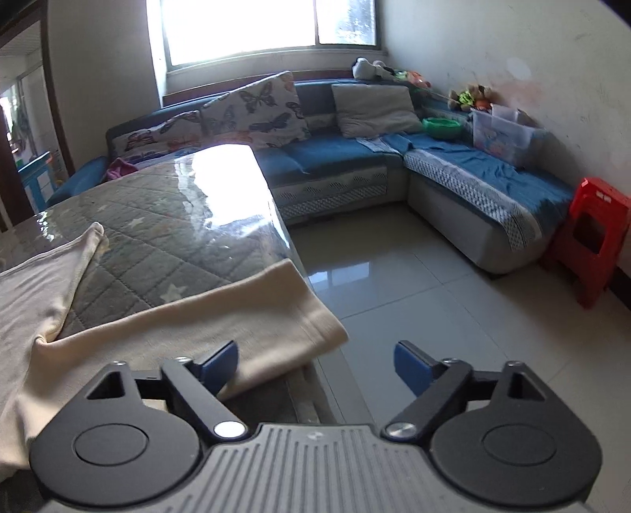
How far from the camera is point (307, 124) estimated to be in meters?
1.794

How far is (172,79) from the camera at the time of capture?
186.6cm

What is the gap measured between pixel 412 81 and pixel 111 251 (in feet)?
7.653

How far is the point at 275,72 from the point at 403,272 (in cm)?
209.8

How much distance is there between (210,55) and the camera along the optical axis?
194.4cm

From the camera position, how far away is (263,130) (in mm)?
1623

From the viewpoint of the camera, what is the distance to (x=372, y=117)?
1.747 metres

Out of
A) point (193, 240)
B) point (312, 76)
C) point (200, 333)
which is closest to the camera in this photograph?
point (200, 333)

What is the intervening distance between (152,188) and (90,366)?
339 millimetres

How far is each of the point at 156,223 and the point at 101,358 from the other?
19.2cm

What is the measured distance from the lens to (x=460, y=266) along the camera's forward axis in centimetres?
122.1

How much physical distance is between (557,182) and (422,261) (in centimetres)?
89.8

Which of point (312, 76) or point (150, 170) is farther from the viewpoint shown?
point (312, 76)

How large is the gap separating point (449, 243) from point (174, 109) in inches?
71.38

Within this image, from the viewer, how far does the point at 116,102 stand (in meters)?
1.374

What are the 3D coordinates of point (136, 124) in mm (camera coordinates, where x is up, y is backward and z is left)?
(954, -1448, 1161)

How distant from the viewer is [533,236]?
905 millimetres

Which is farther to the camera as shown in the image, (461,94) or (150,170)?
(461,94)

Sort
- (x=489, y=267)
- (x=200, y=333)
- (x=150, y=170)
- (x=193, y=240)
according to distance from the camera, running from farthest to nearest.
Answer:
1. (x=489, y=267)
2. (x=150, y=170)
3. (x=193, y=240)
4. (x=200, y=333)

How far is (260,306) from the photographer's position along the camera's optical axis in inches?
7.56

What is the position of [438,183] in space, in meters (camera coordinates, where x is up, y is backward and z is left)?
(0.418, -1.257, -0.575)

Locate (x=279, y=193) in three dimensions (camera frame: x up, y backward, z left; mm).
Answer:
(370, -1342, 174)
